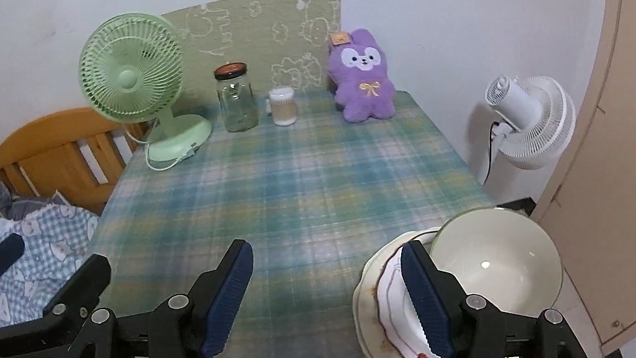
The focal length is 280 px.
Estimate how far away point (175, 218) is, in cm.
41.8
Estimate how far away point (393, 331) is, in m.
0.235
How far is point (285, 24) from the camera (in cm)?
59.7
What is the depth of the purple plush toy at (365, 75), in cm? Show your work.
Actual size ≈ 12.0 cm
Edge pixels: (335, 83), (387, 70)
Size in pixels = sqrt((387 - 335)^2 + (83 - 70)^2) = 54 px
Depth = focal length * actual size / size in pixels = 280 * 12.0 / 54 = 62.2 cm
